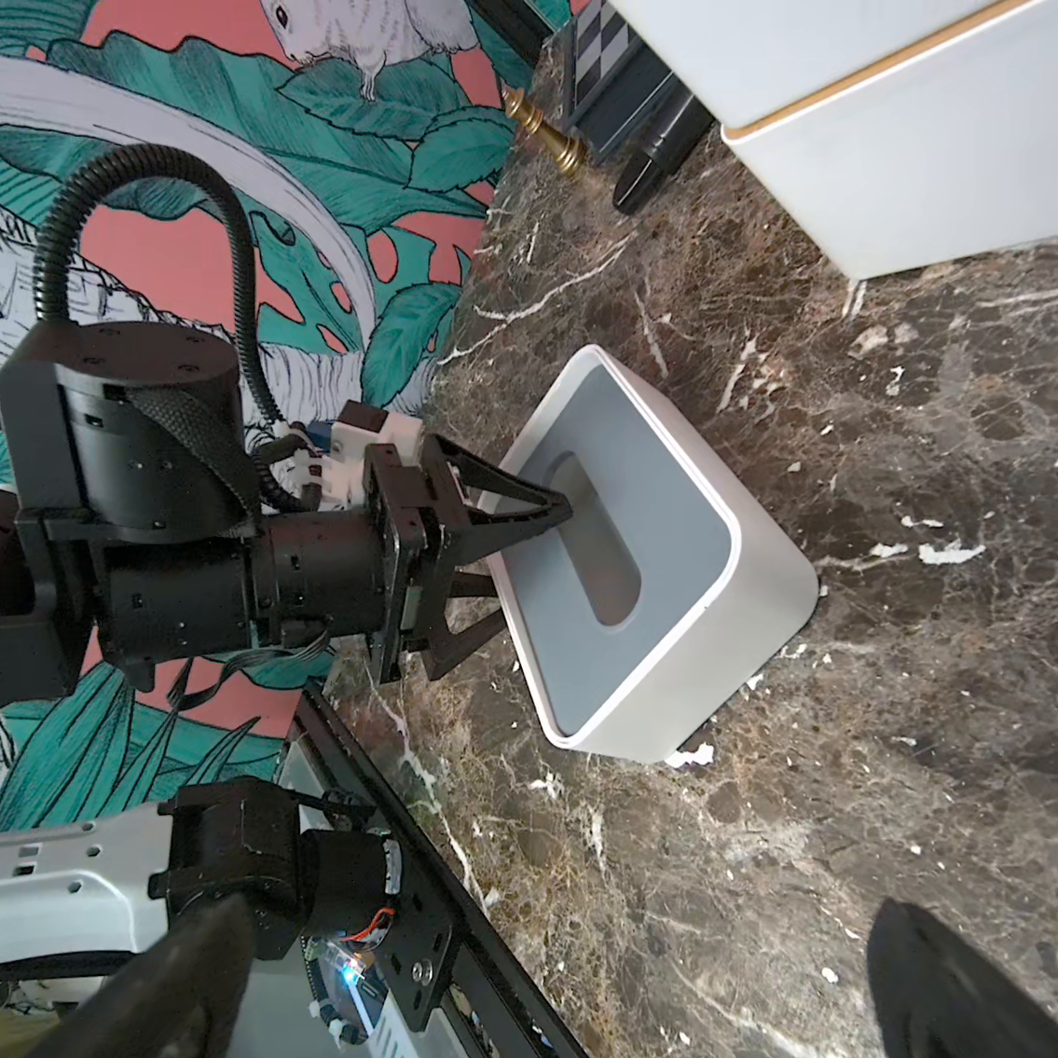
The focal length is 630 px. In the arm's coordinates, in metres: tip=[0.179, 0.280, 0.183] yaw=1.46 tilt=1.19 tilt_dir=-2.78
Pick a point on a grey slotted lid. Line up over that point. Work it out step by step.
Grey slotted lid: at (644, 572)
Where the gripper would land: (977, 946)
Offset right in the image ≈ -0.066 m
Offset up in the image ≈ 0.125 m
Image right, in the arm's axes = (cos(yaw), sin(yaw)) = (cos(1.46), sin(1.46)) = (0.111, 0.994)
Image up, in the arm's axes = (-sin(yaw), cos(yaw)) = (-0.994, 0.111)
Move = offset right × image right + offset up × image up = -0.066 × (0.111, 0.994) + 0.125 × (-0.994, 0.111) = (-0.132, -0.052) m
Goal = tip + move = (0.179, 0.280) + (-0.132, -0.052) = (0.047, 0.228) m
Distance to move = √((-0.132)² + (-0.052)²) = 0.142 m
Already lined up (within 0.02 m)? 0.142 ≥ 0.02, so no
